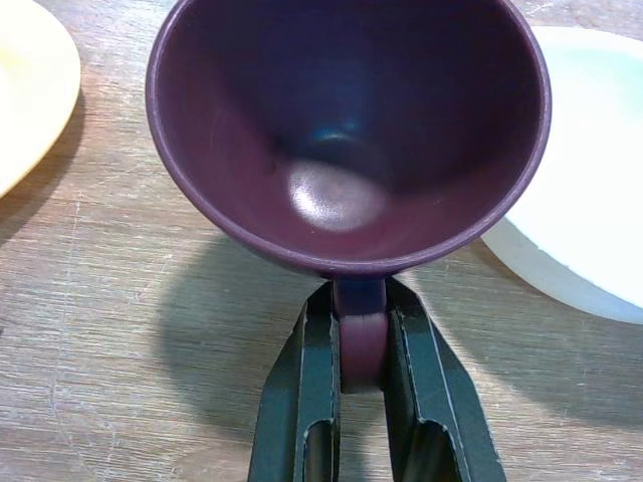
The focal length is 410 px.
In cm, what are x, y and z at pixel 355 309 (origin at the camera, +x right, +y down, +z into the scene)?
(0.6, 1.4, 8.2)

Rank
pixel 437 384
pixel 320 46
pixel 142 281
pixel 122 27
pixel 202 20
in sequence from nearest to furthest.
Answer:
pixel 437 384 → pixel 202 20 → pixel 320 46 → pixel 142 281 → pixel 122 27

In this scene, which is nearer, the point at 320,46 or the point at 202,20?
the point at 202,20

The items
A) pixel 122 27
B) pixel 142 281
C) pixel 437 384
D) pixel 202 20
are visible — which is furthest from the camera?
pixel 122 27

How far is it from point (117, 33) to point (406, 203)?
191mm

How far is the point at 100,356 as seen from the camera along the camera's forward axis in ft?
0.475

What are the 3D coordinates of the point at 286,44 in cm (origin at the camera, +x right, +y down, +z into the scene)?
(-1.1, -5.7, 11.9)

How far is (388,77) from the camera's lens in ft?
0.424

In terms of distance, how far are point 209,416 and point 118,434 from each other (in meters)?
0.030

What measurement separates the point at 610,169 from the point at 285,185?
16.9 centimetres

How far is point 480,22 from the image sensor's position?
9.4 cm

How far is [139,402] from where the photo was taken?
14.0 centimetres

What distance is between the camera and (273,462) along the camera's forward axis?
0.201 feet

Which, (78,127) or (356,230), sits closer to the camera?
(356,230)

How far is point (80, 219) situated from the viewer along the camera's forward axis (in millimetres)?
169

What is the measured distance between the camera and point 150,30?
0.222 m

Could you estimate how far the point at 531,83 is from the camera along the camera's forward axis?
8.4 centimetres

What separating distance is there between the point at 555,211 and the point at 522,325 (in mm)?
57

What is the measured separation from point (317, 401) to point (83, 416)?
110 millimetres

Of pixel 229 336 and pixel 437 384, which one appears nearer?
pixel 437 384

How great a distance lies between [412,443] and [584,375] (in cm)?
12.6

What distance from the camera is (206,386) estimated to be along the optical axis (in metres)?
0.144

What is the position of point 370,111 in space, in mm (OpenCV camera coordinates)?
(15, -43, 138)
